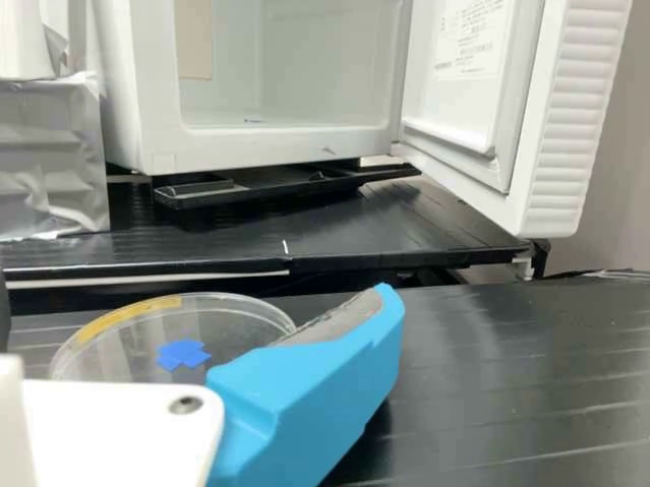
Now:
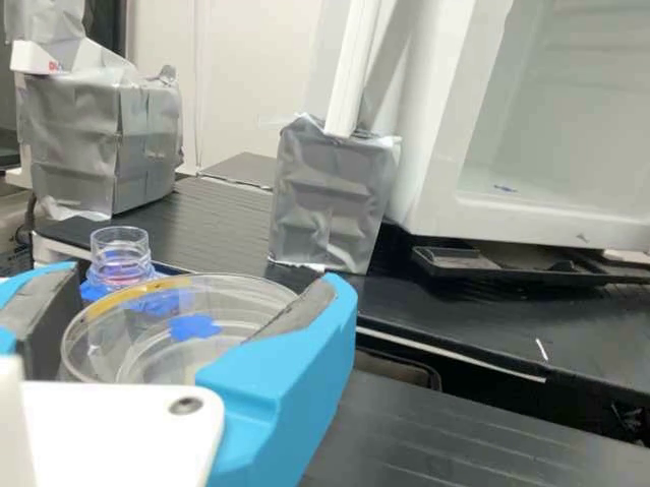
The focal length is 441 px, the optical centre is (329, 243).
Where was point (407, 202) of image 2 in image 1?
[133, 143]
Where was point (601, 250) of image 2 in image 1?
[354, 160]
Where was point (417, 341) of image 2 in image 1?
[161, 273]
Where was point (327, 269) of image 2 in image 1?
[59, 235]
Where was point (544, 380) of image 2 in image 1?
[288, 272]
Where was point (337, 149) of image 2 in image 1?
[20, 96]
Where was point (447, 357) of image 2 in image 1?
[196, 280]
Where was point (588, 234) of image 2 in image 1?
[333, 146]
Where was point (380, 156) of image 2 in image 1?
[75, 94]
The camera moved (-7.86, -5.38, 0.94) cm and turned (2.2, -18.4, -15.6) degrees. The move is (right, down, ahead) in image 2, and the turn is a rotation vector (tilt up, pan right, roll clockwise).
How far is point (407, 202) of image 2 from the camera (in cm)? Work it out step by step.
Match in image 1: (133, 143)
Lens distortion: small
With the camera's turn undone = (133, 143) rotated by (-2.2, 18.4, 15.6) degrees = (314, 141)
Disparity in x = 314 - 407 = -93 px
Pixels from centre = 314 - 329 = -15 px
Depth = (focal length * move right - pixels from centre * move ahead) / disparity = (441 * (-7.86) - (-15) * 0.94) / (-93) = (-3466.26 - (-14.1)) / (-93) = -3452.16 / (-93) = 37.1 cm
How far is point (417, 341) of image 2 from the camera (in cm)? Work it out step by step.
Match in image 1: (161, 273)
Lens distortion: small
With the camera's turn undone = (161, 273) rotated by (-2.2, 18.4, 15.6) degrees = (304, 263)
Disparity in x = 304 - 417 = -113 px
Pixels from centre = 304 - 329 = -25 px
Depth = (focal length * move right - pixels from centre * move ahead) / disparity = (441 * (-7.86) - (-25) * 0.94) / (-113) = (-3466.26 - (-23.5)) / (-113) = -3442.76 / (-113) = 30.5 cm
